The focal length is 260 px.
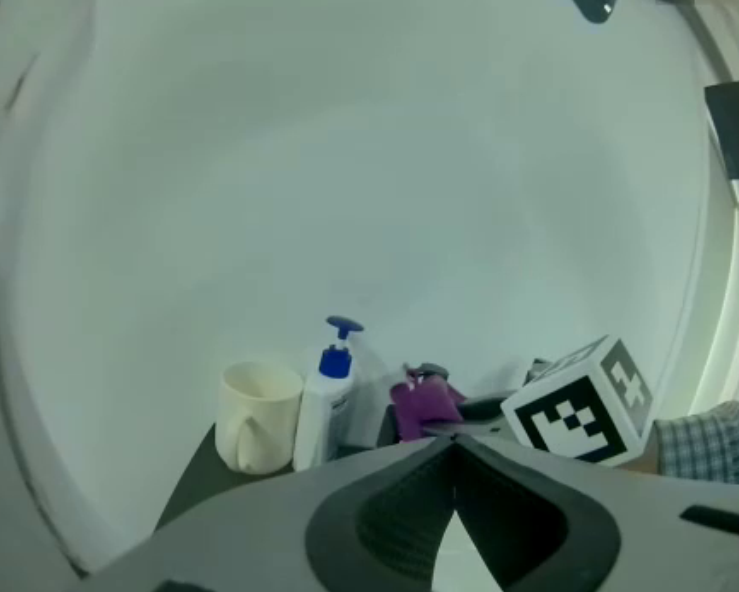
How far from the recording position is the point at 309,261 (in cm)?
30.0

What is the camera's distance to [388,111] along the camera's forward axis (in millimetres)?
282

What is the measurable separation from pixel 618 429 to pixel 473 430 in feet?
0.390

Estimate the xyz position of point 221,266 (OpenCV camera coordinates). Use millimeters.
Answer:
(-169, -33, 289)

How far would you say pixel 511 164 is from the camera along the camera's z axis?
0.306m

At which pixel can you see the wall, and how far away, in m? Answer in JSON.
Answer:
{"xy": [403, 128], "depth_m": 0.287}

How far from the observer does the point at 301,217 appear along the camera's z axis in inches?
11.49

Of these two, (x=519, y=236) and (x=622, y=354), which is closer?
(x=622, y=354)

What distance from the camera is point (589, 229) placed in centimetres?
33.7

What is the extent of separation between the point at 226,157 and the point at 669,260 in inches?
37.20

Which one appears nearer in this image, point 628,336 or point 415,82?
point 415,82

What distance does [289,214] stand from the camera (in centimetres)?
29.0

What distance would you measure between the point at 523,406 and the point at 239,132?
37.9 cm

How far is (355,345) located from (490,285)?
0.653 feet

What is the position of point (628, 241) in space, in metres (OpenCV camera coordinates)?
(0.519, -0.124, 0.353)

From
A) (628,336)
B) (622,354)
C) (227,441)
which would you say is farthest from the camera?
(628,336)

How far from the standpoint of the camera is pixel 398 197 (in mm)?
299

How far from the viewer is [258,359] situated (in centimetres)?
30.8
